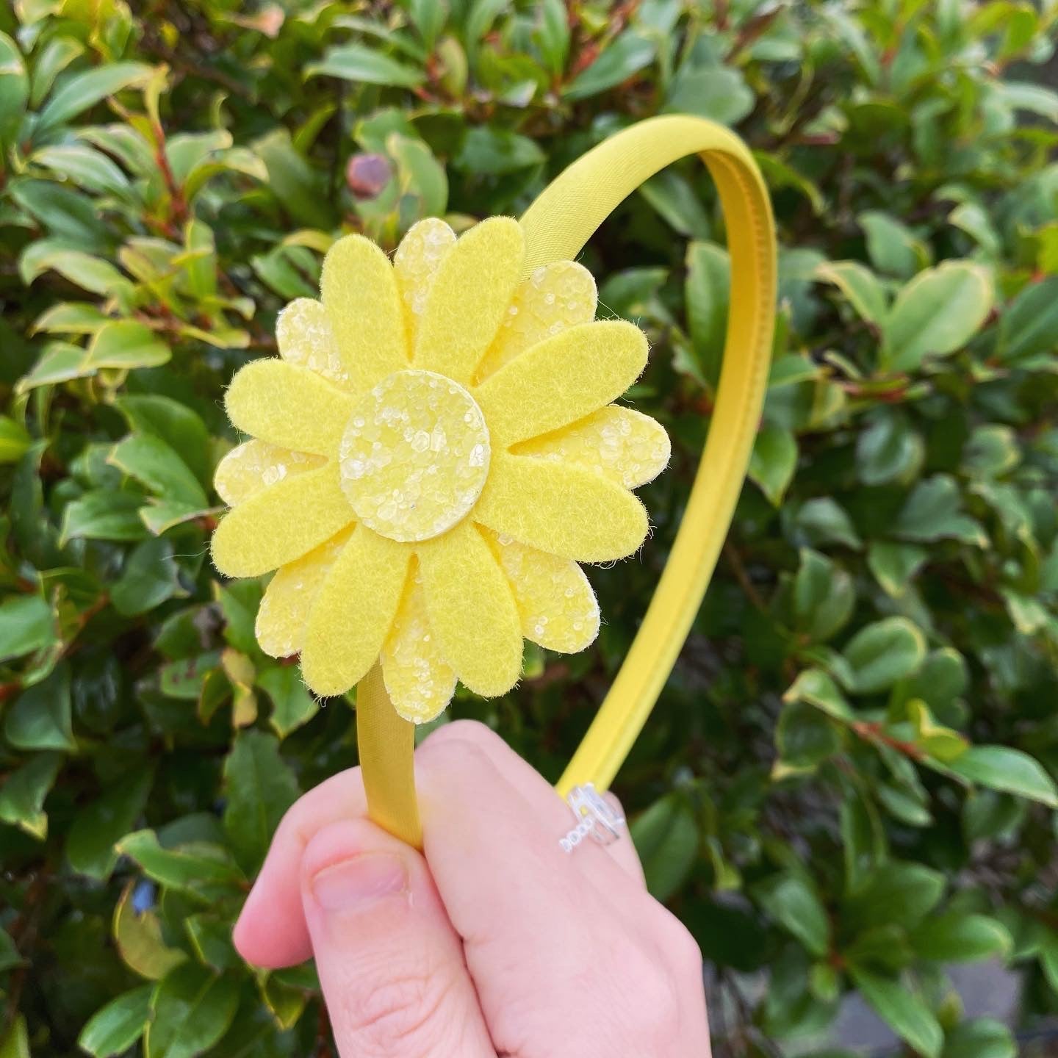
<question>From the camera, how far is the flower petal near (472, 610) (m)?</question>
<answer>About 0.179 m.</answer>
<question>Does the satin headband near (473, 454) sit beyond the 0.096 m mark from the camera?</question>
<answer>Yes.</answer>
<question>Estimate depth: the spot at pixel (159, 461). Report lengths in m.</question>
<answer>About 0.244 m.</answer>
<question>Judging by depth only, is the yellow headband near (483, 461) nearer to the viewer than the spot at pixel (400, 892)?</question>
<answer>Yes.</answer>
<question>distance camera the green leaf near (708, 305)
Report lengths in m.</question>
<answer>About 0.302 m.</answer>
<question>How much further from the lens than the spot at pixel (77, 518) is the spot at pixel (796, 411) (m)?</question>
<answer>About 0.062 m.</answer>
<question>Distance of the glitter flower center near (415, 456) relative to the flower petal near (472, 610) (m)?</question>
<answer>About 0.026 m.</answer>
